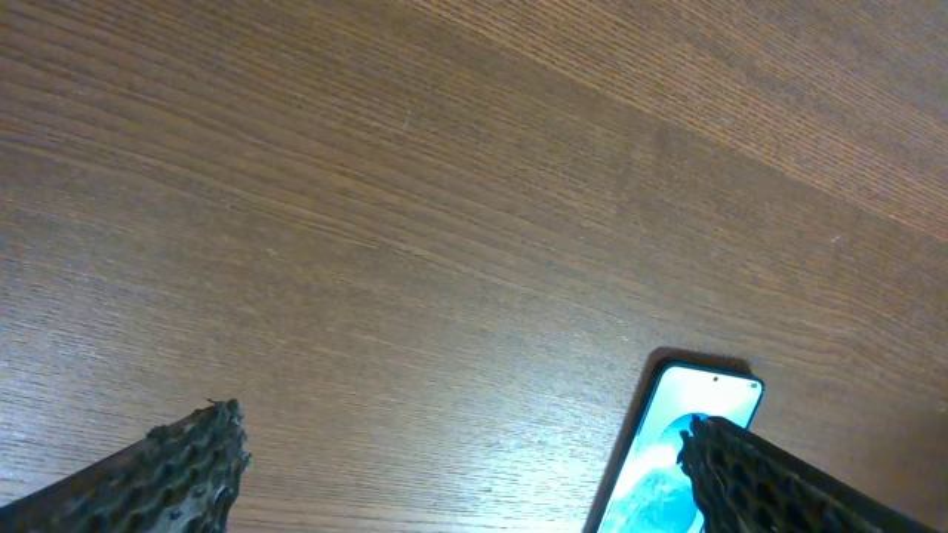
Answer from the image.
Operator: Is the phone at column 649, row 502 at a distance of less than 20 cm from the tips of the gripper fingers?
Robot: nope
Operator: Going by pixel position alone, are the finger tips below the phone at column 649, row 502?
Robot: nope
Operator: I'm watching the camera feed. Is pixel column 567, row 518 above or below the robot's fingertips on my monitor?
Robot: below
